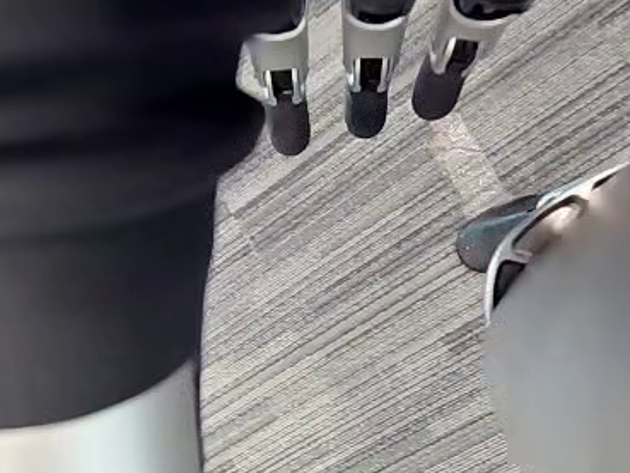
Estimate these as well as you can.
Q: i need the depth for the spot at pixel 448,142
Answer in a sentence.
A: The distance between the lens and the spot at pixel 448,142 is 56.3 centimetres.
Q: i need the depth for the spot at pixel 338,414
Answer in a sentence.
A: The distance between the lens and the spot at pixel 338,414 is 60.5 centimetres.
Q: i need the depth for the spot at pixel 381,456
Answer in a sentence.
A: The distance between the lens and the spot at pixel 381,456 is 59.4 centimetres.
